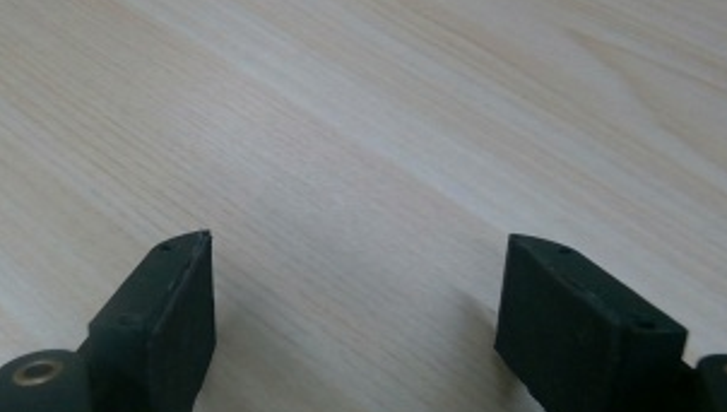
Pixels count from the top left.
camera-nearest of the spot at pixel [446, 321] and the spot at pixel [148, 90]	spot at pixel [446, 321]
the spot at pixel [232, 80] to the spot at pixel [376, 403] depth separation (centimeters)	3.7
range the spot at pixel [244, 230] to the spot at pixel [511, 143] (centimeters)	7.0
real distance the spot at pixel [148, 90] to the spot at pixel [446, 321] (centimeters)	9.5
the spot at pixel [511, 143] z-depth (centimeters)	13.7
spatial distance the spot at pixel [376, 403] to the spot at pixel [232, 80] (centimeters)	9.0
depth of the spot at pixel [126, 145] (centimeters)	12.6
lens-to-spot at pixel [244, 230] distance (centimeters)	11.8
